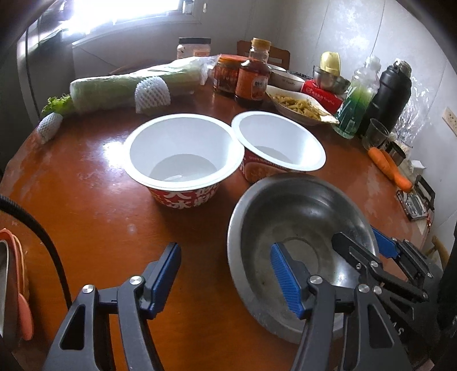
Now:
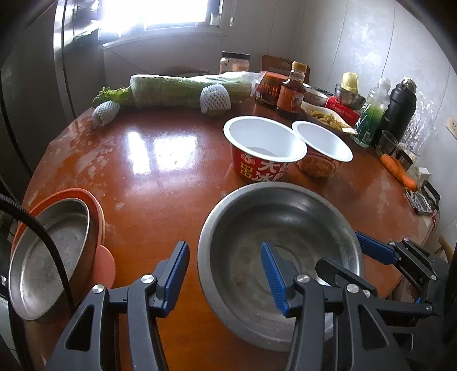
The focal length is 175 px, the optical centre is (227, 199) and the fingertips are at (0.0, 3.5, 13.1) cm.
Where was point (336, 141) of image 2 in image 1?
[303, 136]
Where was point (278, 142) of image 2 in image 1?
[213, 146]
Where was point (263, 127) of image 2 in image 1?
[193, 126]
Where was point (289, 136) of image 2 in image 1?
[225, 138]
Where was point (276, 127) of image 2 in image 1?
[209, 126]
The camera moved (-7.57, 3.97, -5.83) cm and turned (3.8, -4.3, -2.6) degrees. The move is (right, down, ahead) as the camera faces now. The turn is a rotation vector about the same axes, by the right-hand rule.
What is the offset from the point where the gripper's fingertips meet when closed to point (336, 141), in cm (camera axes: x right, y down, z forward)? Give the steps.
Match in image 1: (303, 136)
Lens distortion: too large to triangulate
Depth by eye ≈ 25.2 cm
Right of the camera ≈ 19.1 cm
Down from the camera ≈ -10.1 cm
Offset = (right, down, depth) − fingertips = (19.1, -10.1, 25.2) − (0.0, 3.5, 13.1) = (19.1, -13.6, 12.1) cm
Would closing now pinch that exact spot? no
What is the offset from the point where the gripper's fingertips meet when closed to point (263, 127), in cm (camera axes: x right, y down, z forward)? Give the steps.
Match in image 1: (193, 126)
Lens distortion: too large to triangulate
Depth by eye ≈ 24.2 cm
Right of the camera ≈ 5.5 cm
Down from the camera ≈ -10.7 cm
Offset = (right, down, depth) − fingertips = (5.5, -10.7, 24.2) − (0.0, 3.5, 13.1) = (5.5, -14.2, 11.1) cm
Would closing now pinch that exact spot? no
